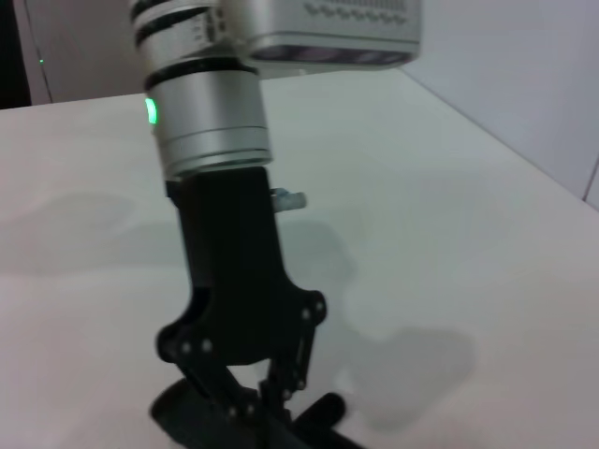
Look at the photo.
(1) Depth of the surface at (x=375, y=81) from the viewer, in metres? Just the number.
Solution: 0.788
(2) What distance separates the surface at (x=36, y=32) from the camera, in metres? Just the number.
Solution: 1.791
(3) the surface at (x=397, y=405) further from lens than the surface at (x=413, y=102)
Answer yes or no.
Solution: No
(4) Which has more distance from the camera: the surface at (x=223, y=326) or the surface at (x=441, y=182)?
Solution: surface at (x=441, y=182)
